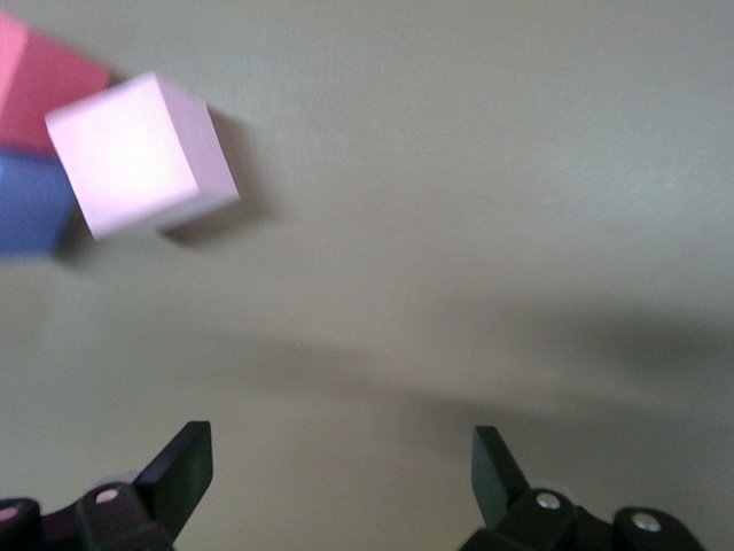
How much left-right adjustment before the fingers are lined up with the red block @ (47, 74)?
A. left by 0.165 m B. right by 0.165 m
A
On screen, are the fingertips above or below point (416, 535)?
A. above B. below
A
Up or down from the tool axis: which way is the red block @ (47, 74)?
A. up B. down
A
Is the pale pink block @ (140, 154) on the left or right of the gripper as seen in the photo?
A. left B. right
A
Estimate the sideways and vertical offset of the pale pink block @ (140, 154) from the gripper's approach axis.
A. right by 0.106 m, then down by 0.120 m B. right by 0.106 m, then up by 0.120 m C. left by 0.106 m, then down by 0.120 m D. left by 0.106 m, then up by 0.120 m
D
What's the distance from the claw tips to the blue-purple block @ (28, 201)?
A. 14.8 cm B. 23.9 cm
B
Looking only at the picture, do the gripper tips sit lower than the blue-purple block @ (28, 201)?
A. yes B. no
A
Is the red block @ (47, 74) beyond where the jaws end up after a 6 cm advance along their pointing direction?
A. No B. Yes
B
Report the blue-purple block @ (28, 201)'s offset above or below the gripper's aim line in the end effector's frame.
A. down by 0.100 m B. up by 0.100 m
B
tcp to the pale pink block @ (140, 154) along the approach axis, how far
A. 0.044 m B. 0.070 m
B
